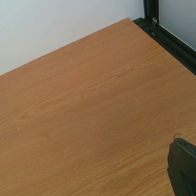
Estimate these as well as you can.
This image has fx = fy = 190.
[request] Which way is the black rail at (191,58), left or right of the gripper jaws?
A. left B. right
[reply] B.
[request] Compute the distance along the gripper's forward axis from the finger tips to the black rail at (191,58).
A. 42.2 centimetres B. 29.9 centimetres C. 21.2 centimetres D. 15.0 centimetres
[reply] B.
